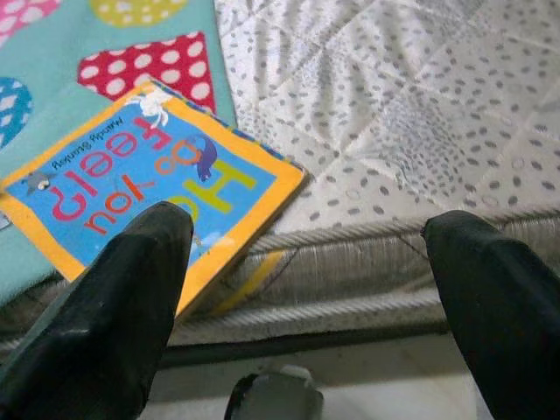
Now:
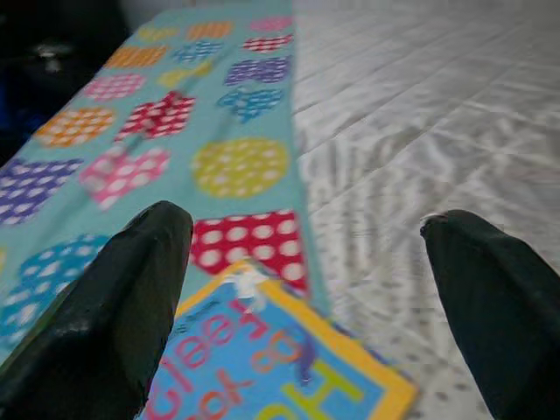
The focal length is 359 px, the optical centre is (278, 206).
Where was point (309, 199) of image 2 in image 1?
[221, 21]
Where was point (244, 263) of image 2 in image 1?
[148, 86]
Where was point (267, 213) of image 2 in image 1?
[174, 39]
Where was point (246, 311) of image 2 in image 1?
[149, 126]
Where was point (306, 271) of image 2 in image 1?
[212, 89]
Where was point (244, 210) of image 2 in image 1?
[150, 37]
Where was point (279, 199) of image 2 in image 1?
[188, 22]
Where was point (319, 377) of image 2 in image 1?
[218, 173]
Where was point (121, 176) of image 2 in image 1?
[10, 13]
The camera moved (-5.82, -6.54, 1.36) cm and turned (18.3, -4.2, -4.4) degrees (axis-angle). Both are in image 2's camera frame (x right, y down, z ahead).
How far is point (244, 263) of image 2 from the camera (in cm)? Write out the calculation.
Match in image 1: (148, 86)
Lens distortion: small
With the camera's turn undone = (148, 86) rotated by (-18.3, 4.2, 4.4) degrees = (188, 198)
Shift in y = 198 - 263 = -65 px
Pixels from centre = 198 - 206 = -8 px
Depth = (focal length × move down - pixels from centre × move ahead) / shift = (359 × (-6.54) - (-8) × 1.36) / (-65) = (-2347.86 - (-10.88)) / (-65) = -2336.98 / (-65) = 36.0 cm
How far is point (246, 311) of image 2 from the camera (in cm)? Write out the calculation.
Match in image 1: (149, 126)
Lens distortion: small
With the camera's turn undone = (149, 126) rotated by (-18.3, 4.2, 4.4) degrees = (183, 234)
Shift in y = 234 - 311 = -77 px
Pixels from centre = 234 - 206 = 28 px
Depth = (focal length × move down - pixels from centre × move ahead) / shift = (359 × (-6.54) - 28 × 1.36) / (-77) = (-2347.86 - 38.08) / (-77) = -2385.94 / (-77) = 31.0 cm
